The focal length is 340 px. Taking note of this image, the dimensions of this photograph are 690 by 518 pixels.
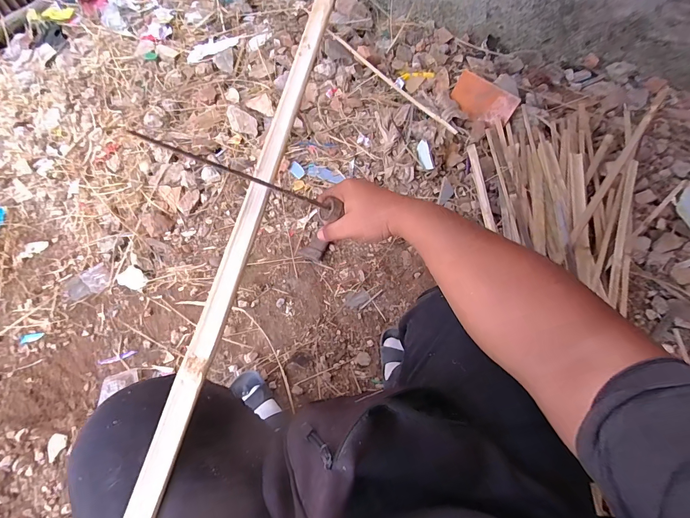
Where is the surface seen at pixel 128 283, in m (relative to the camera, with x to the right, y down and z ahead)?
(-0.539, 0.061, 0.857)

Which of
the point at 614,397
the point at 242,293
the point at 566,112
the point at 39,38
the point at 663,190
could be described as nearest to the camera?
the point at 614,397

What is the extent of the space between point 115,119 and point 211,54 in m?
0.379

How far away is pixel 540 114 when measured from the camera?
1.003 meters

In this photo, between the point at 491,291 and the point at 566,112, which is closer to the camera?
the point at 491,291

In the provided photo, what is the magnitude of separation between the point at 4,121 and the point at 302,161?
92.8cm

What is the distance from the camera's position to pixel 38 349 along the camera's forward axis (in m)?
0.803

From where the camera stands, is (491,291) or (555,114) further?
(555,114)

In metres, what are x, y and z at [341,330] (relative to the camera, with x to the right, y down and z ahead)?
(-0.009, 0.172, 0.828)

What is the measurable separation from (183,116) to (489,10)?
107.2 centimetres

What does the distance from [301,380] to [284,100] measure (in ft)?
1.916

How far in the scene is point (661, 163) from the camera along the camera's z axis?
3.443ft

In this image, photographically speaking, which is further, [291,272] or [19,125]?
[19,125]

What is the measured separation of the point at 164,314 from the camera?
0.835 m

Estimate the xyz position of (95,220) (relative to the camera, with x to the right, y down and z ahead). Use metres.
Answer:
(-0.677, -0.105, 0.935)

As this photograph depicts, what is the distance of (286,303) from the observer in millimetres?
854

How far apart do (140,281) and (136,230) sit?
0.149m

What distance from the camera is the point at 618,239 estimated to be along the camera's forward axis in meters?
0.820

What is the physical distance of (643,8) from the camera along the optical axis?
104.1cm

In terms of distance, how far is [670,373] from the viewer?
9.49 inches

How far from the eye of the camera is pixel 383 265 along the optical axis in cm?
89.8

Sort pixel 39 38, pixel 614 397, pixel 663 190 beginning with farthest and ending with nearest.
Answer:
pixel 39 38 → pixel 663 190 → pixel 614 397

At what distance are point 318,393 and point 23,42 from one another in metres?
1.562
